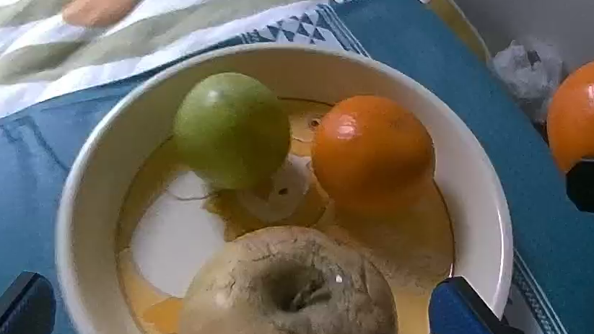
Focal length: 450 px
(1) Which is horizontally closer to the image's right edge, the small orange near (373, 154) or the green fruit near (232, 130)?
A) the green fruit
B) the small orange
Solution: B
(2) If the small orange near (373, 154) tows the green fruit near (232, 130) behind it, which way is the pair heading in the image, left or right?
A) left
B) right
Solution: B
